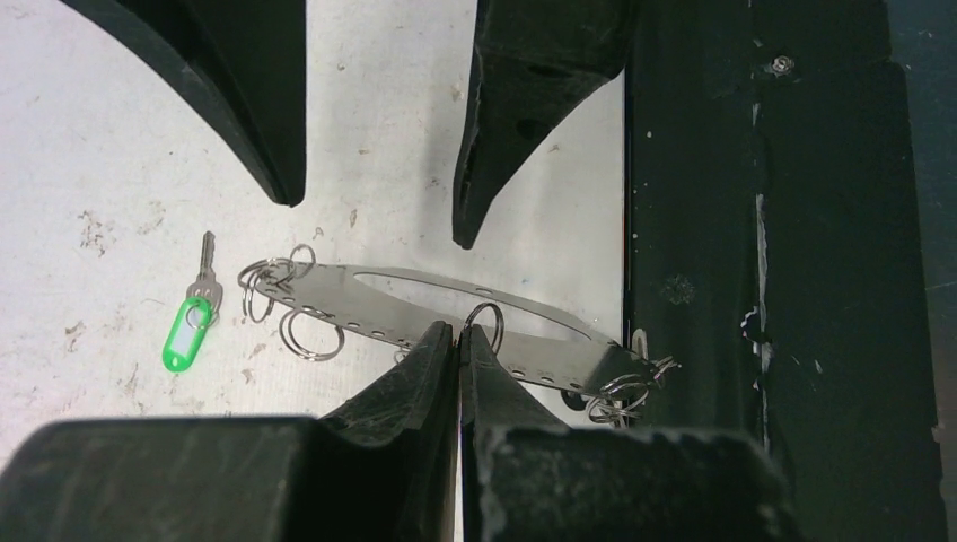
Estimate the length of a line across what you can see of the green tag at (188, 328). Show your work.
True size ≈ 4.9 cm
Edge pixels: (170, 370), (202, 298)
Size in pixels = √((202 - 170)² + (370 - 298)²) = 79 px
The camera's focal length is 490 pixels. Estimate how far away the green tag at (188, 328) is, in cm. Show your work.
Distance from the camera = focal length · true size / size in pixels = 490 · 4.9 / 79 = 30.4 cm
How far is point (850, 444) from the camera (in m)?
0.22
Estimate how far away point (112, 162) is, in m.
0.34
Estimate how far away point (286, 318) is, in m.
0.29
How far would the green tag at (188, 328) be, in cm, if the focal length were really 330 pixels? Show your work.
Distance from the camera = focal length · true size / size in pixels = 330 · 4.9 / 79 = 20.5 cm
